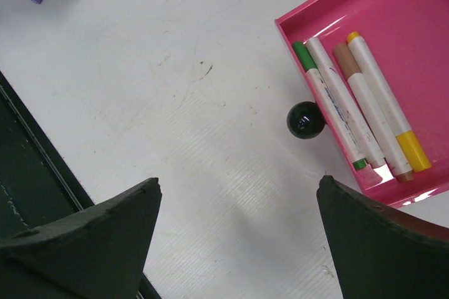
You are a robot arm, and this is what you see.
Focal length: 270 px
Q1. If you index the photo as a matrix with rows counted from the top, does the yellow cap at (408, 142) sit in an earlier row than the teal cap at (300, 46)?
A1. No

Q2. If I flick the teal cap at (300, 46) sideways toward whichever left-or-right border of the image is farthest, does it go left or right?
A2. Left

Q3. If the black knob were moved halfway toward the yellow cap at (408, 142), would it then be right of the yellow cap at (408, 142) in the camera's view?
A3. No

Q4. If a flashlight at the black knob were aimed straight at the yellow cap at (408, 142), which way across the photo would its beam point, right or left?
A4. Right

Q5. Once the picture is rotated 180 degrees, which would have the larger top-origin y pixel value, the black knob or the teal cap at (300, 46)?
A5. The teal cap

